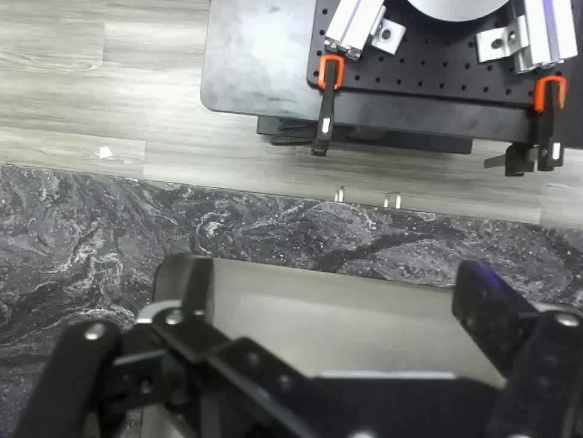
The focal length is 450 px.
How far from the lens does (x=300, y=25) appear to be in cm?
56.7

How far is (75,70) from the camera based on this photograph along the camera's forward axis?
1.41m

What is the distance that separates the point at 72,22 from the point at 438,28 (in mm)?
1293

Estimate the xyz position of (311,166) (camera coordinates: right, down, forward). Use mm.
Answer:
(58, -159, 1357)

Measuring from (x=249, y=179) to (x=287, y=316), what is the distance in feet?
2.42

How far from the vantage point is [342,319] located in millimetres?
698

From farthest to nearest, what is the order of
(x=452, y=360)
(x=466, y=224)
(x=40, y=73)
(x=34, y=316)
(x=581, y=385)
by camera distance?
(x=40, y=73), (x=452, y=360), (x=34, y=316), (x=466, y=224), (x=581, y=385)

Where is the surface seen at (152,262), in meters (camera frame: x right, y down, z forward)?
(-0.178, 0.055, 0.555)

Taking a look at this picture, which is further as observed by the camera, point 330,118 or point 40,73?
point 40,73

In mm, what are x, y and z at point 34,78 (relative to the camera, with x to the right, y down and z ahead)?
(-850, -466, 1415)

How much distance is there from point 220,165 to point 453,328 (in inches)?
35.42

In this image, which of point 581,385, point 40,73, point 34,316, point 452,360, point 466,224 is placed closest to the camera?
point 581,385

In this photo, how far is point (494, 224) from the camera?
0.53 metres

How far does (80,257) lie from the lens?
560 mm

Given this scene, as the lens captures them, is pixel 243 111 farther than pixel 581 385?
Yes

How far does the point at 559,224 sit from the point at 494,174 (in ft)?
0.76

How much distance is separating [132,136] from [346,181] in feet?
2.28

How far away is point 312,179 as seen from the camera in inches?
53.47

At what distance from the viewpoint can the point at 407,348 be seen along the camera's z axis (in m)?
0.70

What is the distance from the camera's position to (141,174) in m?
1.41

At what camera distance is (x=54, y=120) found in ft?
4.66

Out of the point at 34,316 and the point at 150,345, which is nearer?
the point at 150,345

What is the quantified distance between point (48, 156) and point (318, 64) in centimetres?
120.6
